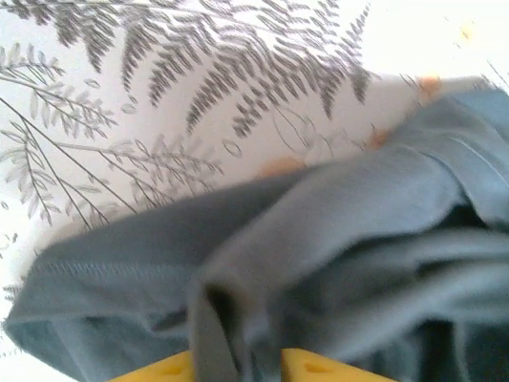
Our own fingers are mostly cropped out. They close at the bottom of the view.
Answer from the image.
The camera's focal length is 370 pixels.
I'm aiming for the grey cloth located at <389, 262>: left or right from here?
=> right
What depth would a depth sensor at the camera report for the grey cloth located at <389, 262>, in centimetres?
=> approx. 12.4 centimeters
Vertical misalignment, gripper frame, to the grey cloth located at <389, 262>: how much and which way, in centimetres?
=> up 0.8 centimeters
